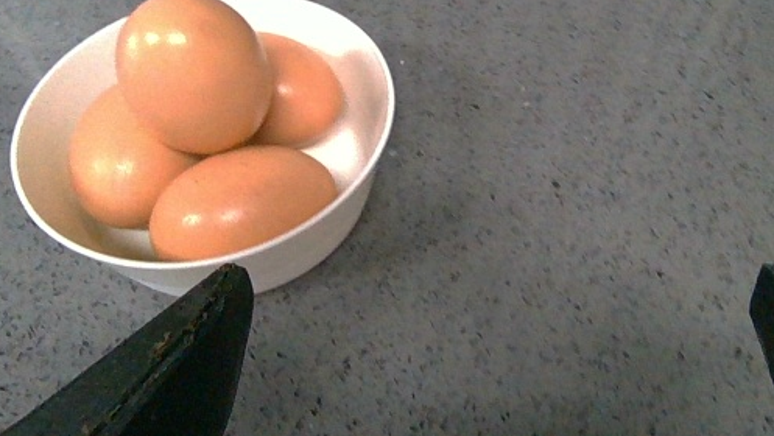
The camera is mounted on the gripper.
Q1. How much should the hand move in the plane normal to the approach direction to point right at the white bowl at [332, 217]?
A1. left: 3.9 cm, down: 3.8 cm

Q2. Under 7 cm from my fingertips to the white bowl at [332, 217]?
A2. no

